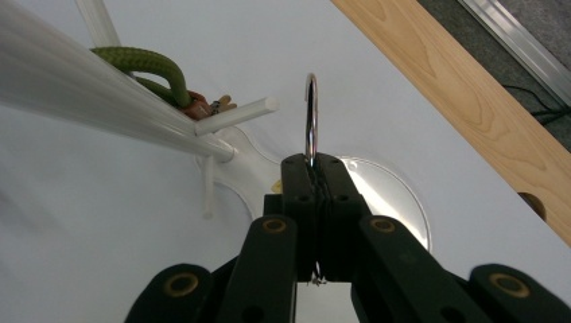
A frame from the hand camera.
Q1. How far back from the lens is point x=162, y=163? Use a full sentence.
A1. Looking through the camera, point x=162, y=163 is about 11.5 in away.

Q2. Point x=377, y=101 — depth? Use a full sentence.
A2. The camera sees point x=377, y=101 at a depth of 11.7 in.

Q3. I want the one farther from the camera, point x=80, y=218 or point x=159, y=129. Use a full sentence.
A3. In terms of distance to the camera, between point x=80, y=218 and point x=159, y=129 the larger belongs to point x=80, y=218.

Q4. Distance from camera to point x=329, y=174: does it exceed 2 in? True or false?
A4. True

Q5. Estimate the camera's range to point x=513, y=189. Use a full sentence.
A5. Point x=513, y=189 appears at a camera distance of 12.5 in.

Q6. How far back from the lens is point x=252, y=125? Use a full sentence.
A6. The camera sees point x=252, y=125 at a depth of 11.6 in.

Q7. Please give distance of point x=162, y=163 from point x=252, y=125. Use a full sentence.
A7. distance from point x=162, y=163 to point x=252, y=125 is roughly 3.9 in

